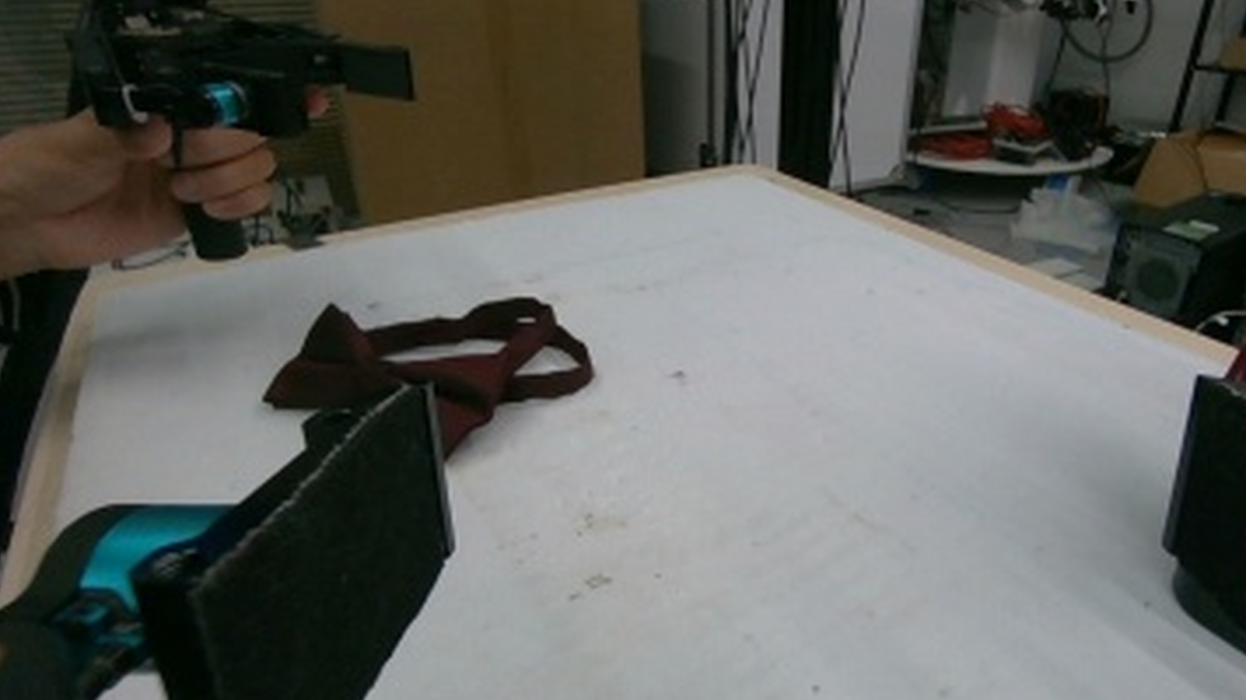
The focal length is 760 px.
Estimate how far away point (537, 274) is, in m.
0.503
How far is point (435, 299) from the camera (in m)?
0.469
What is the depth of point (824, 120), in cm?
144.2
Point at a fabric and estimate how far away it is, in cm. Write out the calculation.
Position in the image: (344, 369)
Edge pixels: (270, 384), (592, 372)
Size in pixels = sqrt((592 - 270)**2 + (384 - 372)**2) = 322 px
True size ~ 15.1 cm
Depth = focal length * true size / size in pixels = 760 * 15.1 / 322 = 35.6 cm
